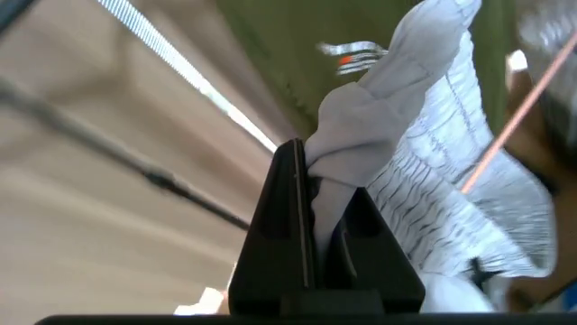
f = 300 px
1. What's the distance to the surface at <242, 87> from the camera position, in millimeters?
668 mm or so.
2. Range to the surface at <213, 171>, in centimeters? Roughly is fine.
Somewhere near 84 cm.
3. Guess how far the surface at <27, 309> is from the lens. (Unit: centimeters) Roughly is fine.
I'd estimate 83 cm.
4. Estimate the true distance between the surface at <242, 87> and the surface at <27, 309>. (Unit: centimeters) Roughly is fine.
I get 88 cm.
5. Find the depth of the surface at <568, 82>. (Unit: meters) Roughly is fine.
It's about 0.67 m away.
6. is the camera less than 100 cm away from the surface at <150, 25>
Yes.
